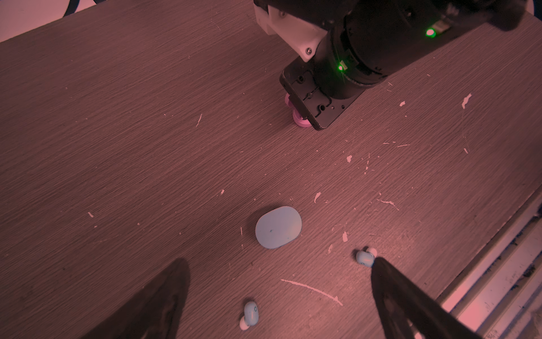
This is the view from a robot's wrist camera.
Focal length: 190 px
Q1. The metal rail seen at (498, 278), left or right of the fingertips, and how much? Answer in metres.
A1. Something like 0.284 metres right.

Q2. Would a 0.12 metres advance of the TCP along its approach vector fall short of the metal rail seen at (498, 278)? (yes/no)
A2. no

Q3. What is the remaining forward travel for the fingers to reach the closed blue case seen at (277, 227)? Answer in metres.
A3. Approx. 0.109 metres.

